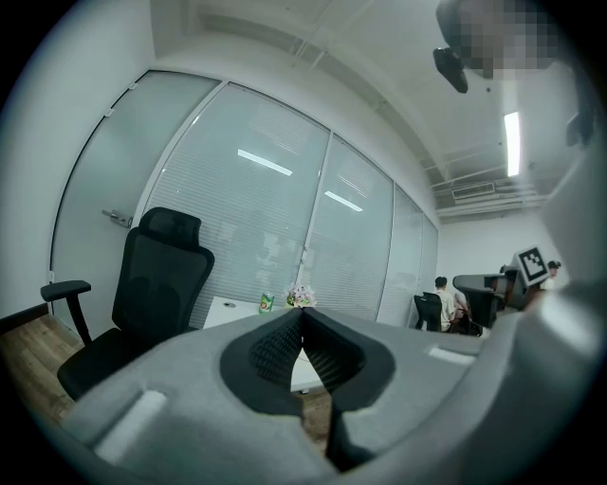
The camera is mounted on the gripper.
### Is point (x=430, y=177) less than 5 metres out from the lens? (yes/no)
Yes.

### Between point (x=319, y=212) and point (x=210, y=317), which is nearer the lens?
Out of point (x=210, y=317) and point (x=319, y=212), closest to the camera is point (x=210, y=317).

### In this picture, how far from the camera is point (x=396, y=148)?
Relative to the camera, point (x=396, y=148) sits at a depth of 1.91 metres.

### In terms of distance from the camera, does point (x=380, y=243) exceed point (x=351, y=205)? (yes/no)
Yes.

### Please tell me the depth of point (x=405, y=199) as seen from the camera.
From the lens, point (x=405, y=199) is about 1.87 metres away.

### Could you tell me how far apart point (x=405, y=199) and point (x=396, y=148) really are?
A string stretched from point (x=405, y=199) to point (x=396, y=148) would measure 0.93 metres.

